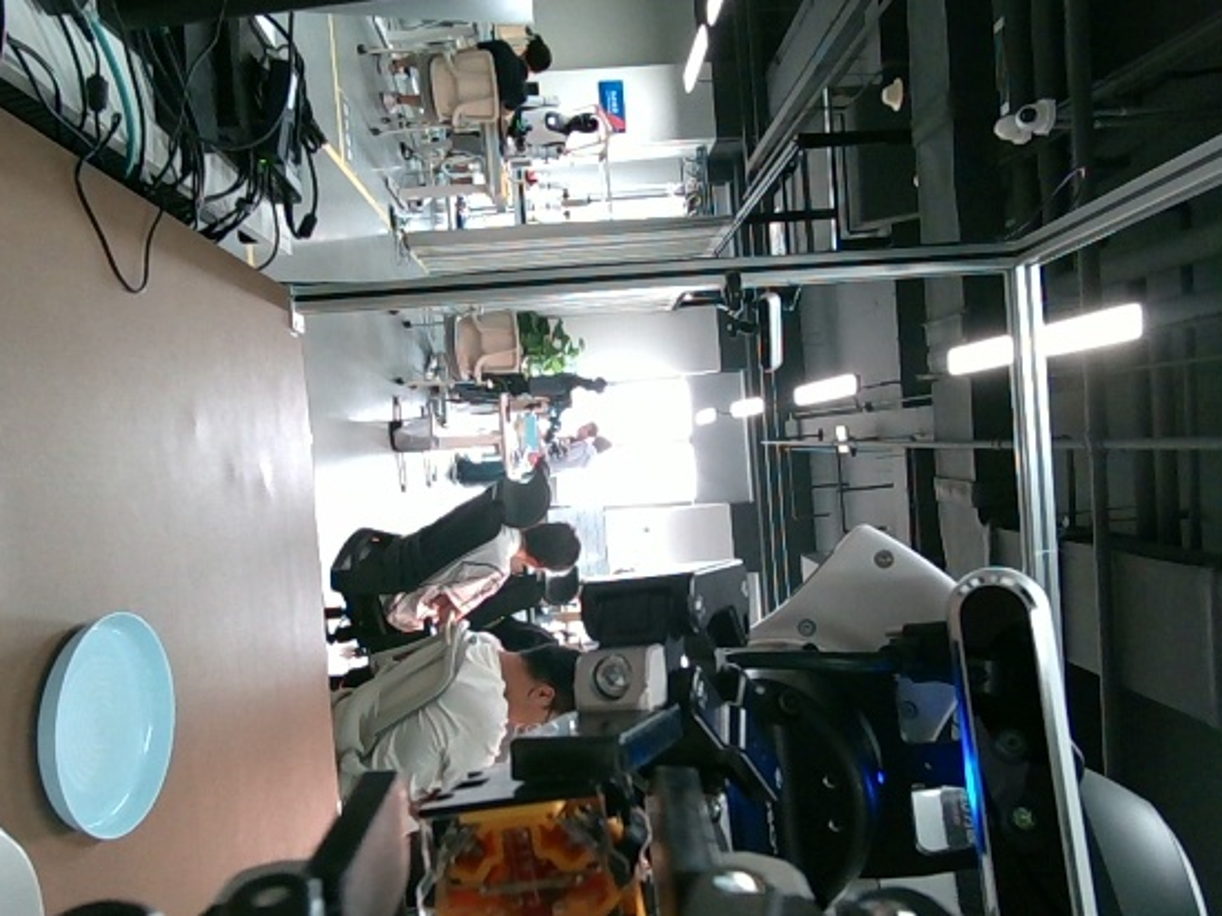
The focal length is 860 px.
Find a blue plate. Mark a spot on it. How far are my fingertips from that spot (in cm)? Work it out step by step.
Where the fingertips would meet: at (531, 813), depth: about 16.4 cm
Blue plate: at (107, 701), depth: about 71.9 cm
Ahead = object depth - fingertip depth = 71.9 - 16.4 = 55.5 cm
Right of the fingertips: about -39.3 cm
Down from the fingertips: about 11.8 cm
Total distance = sqrt(ahead^2 + right^2 + down^2) = sqrt(55.5^2 + (-39.3)^2 + 11.8^2) = 69.0 cm
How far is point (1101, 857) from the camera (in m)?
0.32
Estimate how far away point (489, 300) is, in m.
1.40
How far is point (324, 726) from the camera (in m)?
1.38
